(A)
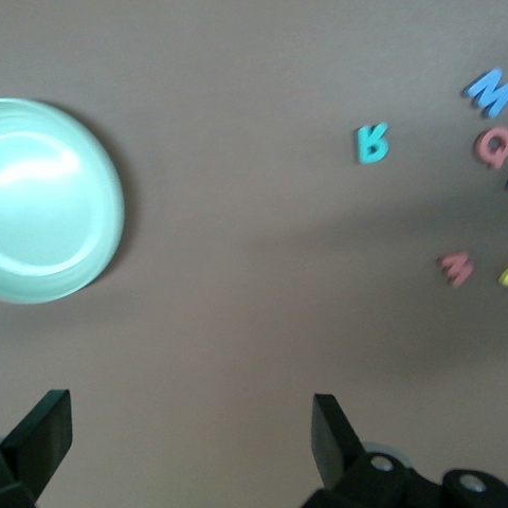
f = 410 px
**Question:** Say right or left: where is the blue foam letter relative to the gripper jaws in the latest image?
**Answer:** Right

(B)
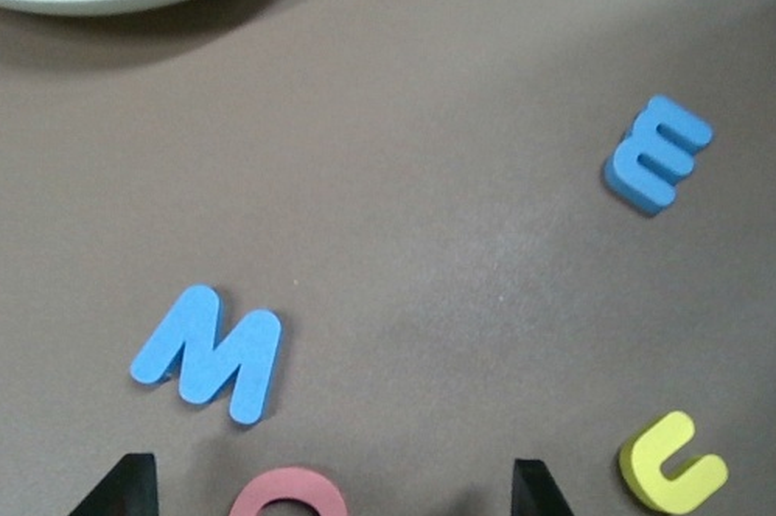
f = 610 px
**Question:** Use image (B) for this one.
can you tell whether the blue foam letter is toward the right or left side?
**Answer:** Left

